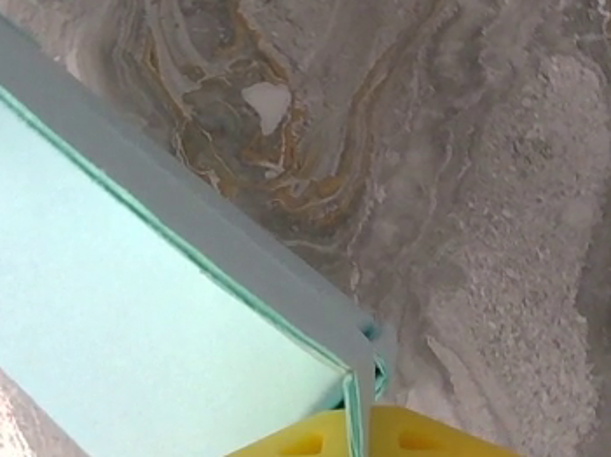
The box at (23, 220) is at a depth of 11.1 cm.
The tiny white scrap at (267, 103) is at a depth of 27.1 cm.
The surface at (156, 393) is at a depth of 10.7 cm.
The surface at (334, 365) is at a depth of 9.4 cm.
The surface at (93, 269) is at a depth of 10.8 cm.
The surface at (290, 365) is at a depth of 9.7 cm.
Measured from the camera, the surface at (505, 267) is 25.2 cm away.
